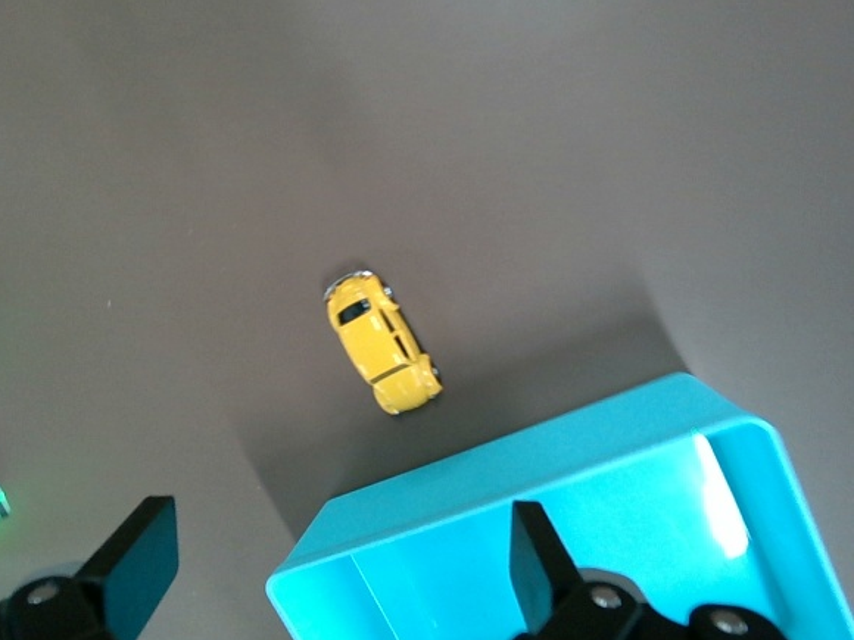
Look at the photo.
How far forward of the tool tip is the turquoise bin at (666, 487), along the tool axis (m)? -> 0.238
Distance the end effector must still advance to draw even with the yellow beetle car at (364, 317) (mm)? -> 231
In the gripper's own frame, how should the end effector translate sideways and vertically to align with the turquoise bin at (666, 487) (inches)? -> right by 8.6 / down by 4.0
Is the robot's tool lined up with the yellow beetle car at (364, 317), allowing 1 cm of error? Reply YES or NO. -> NO
